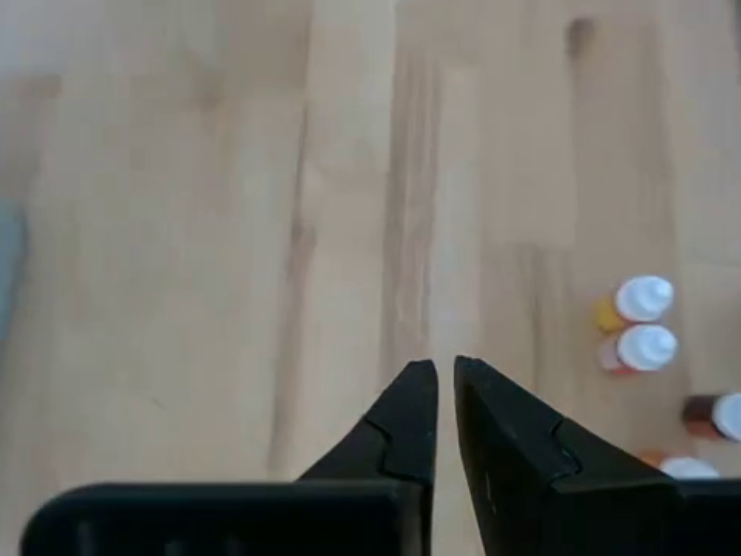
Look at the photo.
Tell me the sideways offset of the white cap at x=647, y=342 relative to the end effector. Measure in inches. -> right: 3.4 inches
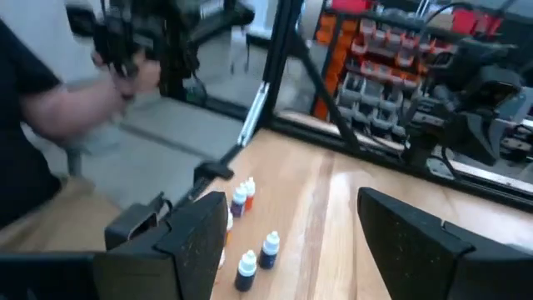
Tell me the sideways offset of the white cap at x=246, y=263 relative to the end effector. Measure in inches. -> left: 1.2 inches
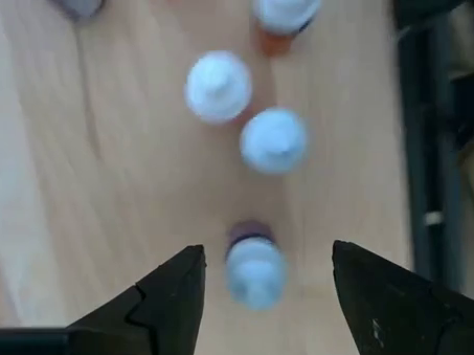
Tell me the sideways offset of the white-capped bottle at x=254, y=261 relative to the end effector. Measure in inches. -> left: 0.2 inches
